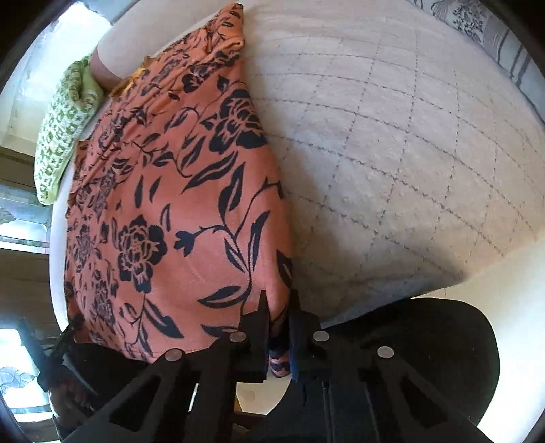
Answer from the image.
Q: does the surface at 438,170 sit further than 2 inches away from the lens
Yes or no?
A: yes
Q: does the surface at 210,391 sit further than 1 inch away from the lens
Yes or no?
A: yes
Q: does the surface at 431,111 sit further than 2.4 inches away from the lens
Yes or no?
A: yes
